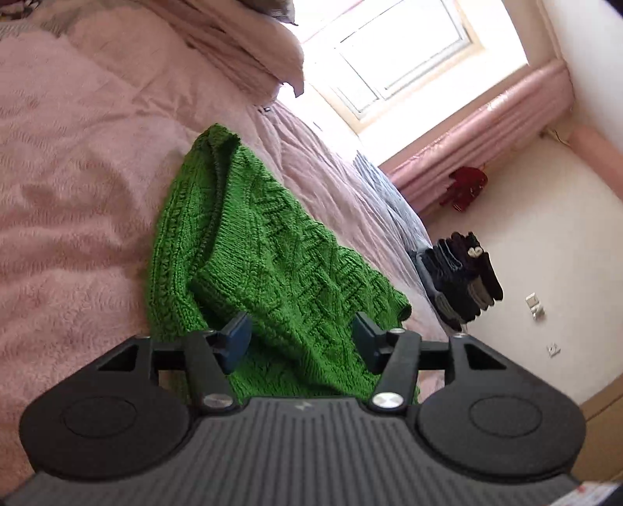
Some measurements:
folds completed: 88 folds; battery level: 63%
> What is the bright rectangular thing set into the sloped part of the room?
It's a window letting in daylight.
> What depth would a depth sensor at the camera report for the point at 338,209?
approx. 2 ft
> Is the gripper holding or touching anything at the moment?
It doesn't clearly have hold of anything, but its open fingers are right at the edge of a green knitted piece.
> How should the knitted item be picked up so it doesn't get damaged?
Pinch a thick fold gently, without snagging stitches.
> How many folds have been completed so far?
88 folds have been completed.
